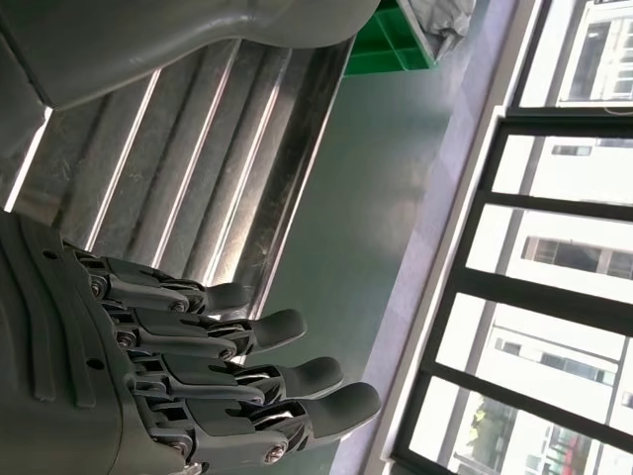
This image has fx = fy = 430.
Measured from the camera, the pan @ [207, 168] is 0.27 m away.
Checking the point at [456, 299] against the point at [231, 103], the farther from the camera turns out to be the point at [456, 299].
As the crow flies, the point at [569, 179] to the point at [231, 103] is 3.01 m.
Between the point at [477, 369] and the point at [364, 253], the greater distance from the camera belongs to the point at [477, 369].
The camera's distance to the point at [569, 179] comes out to 2.80 m.
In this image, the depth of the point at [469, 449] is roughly 2.57 m.
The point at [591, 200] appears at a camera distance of 2.70 m.
